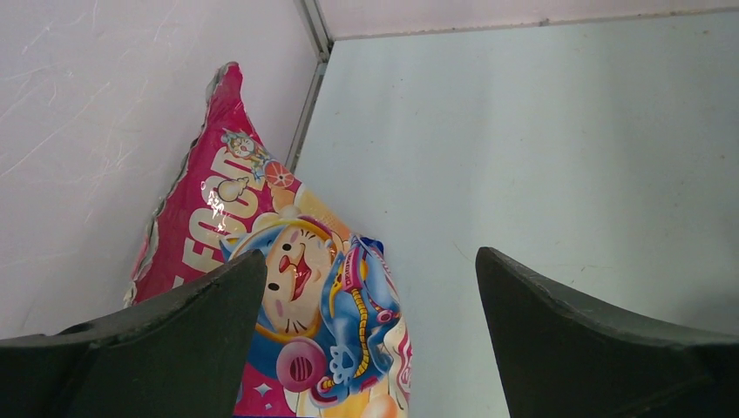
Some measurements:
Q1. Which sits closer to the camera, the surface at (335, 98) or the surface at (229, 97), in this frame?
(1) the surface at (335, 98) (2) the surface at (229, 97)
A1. 2

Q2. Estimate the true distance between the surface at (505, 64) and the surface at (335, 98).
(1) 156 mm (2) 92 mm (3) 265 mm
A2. 3

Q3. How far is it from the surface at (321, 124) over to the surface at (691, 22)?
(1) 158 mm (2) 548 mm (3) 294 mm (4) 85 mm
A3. 2

